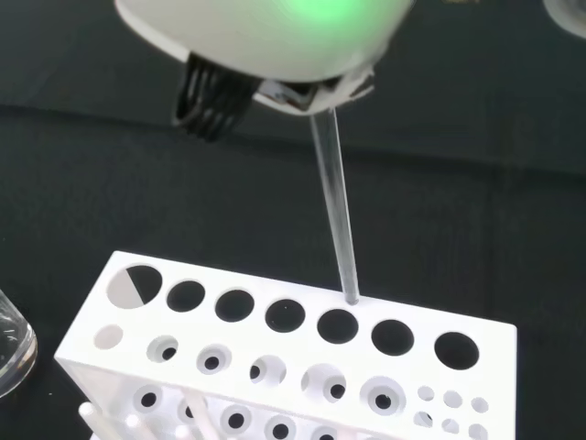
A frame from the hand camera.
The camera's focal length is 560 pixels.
Along the camera's viewing axis, pixel (341, 416) is 26.6 cm out.
From pixel (341, 416) to pixel (442, 136) it is 32.1 cm.
Seen from the camera, of pixel (442, 136) and pixel (539, 19) the further one is pixel (539, 19).
The distance from the camera to pixel (253, 346) is 29.2 cm.
The straight-line distance between pixel (334, 262) and pixel (524, 266) is 13.9 cm.
In camera coordinates, pixel (308, 294) has a depth of 31.0 cm.
From pixel (539, 19) to pixel (308, 294) it is 48.9 cm.
